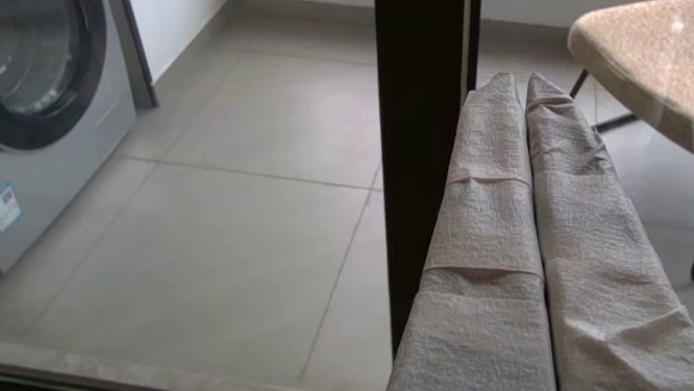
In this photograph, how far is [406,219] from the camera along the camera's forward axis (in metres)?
0.809

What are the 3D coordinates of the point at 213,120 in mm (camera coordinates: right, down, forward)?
(-361, -209, 1986)

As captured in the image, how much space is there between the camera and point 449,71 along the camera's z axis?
0.646 metres

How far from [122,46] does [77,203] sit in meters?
0.415

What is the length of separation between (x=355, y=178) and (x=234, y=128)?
1.302 ft

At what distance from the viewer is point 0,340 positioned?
1544 mm

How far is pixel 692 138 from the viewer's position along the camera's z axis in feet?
4.179

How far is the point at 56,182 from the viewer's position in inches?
66.54

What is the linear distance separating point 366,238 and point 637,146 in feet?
2.549

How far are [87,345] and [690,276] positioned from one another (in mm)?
1292

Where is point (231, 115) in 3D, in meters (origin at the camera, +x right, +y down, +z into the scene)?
(-0.312, -0.225, 1.993)

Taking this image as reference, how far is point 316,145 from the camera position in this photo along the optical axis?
6.154ft

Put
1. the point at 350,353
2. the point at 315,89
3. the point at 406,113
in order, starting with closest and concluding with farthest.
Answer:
the point at 406,113
the point at 350,353
the point at 315,89

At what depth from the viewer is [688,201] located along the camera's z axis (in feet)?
5.247

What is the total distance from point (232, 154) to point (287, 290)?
1.562ft

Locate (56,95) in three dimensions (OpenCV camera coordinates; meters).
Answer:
(-0.627, -0.223, 1.620)

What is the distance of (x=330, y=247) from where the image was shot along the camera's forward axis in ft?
5.357

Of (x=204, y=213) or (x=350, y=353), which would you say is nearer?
(x=350, y=353)

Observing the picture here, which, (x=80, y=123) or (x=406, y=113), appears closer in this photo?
(x=406, y=113)

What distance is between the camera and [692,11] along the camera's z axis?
157.3 cm

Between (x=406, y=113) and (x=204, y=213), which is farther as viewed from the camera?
(x=204, y=213)

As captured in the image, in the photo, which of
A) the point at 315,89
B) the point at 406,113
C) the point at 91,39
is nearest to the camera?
the point at 406,113

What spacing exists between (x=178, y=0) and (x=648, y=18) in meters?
1.331
